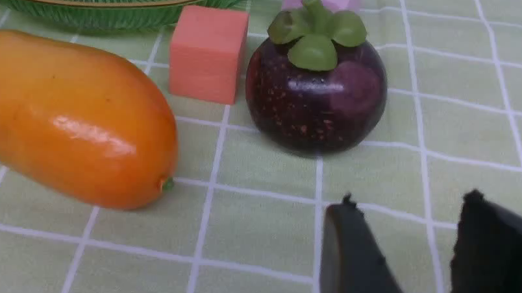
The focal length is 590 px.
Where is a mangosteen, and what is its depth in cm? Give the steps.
Location: (315, 76)
Edge pixels: (281, 146), (358, 15)
Span in pixels = √((358 - 281)² + (146 - 15)²) = 152 px
Physical span ≈ 6.5 cm
Depth = focal length · physical span / span in pixels = 590 · 6.5 / 152 = 25.2 cm
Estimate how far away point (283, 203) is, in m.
0.258
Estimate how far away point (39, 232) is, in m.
0.246
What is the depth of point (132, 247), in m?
0.242
